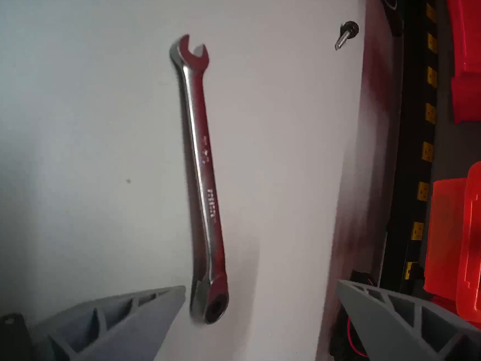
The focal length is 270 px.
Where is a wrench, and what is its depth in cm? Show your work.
Position in the image: (211, 289)
Endpoints: (187, 34), (213, 322)
Size in the image = √((213 − 187)² + (322 − 34)²) = 289 px
Actual size ≈ 12.8 cm
Depth = focal length × actual size ÷ size in the image = 270 × 12.8 ÷ 289 = 12.0 cm
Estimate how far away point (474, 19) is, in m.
0.17
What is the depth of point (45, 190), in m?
0.07
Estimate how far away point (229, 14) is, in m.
0.12
